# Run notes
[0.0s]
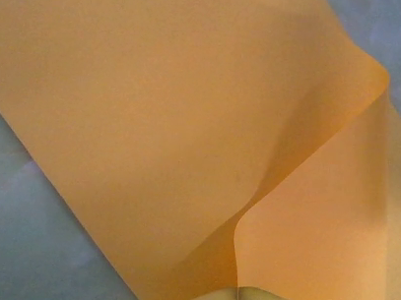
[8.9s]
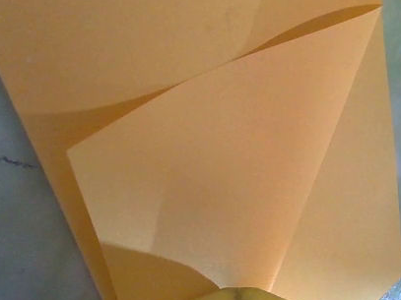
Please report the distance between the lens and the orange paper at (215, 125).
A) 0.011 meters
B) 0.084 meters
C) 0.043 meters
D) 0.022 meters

B) 0.084 meters

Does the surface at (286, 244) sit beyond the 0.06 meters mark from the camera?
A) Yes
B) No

A) Yes

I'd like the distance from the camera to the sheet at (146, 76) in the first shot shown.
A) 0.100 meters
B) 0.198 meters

A) 0.100 meters

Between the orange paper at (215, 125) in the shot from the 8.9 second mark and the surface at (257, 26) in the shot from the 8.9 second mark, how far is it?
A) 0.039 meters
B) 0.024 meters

B) 0.024 meters

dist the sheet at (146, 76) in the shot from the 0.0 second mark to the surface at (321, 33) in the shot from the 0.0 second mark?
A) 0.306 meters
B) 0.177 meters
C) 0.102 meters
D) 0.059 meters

D) 0.059 meters

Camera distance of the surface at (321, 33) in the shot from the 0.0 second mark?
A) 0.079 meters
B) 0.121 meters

B) 0.121 meters

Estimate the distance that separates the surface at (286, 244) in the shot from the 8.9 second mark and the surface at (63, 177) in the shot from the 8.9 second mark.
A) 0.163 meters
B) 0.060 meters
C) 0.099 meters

B) 0.060 meters

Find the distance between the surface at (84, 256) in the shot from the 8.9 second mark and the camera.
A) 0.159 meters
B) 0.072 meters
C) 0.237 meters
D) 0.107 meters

B) 0.072 meters

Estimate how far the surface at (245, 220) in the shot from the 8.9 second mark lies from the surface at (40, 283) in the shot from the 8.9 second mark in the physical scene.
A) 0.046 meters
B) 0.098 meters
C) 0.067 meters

A) 0.046 meters

